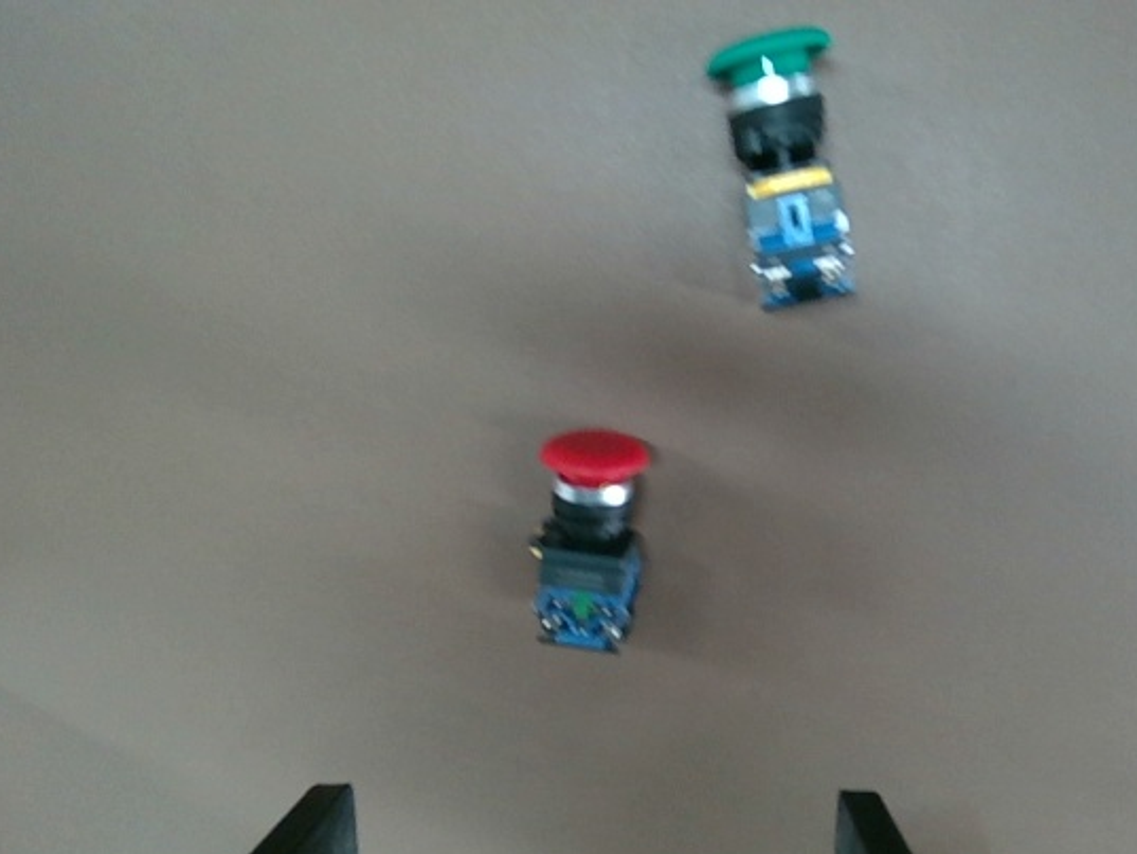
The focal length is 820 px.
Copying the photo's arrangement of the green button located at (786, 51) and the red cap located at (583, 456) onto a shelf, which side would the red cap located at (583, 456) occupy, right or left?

Left.

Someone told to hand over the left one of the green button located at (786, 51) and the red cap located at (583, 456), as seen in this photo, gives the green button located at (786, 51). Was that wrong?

Yes.

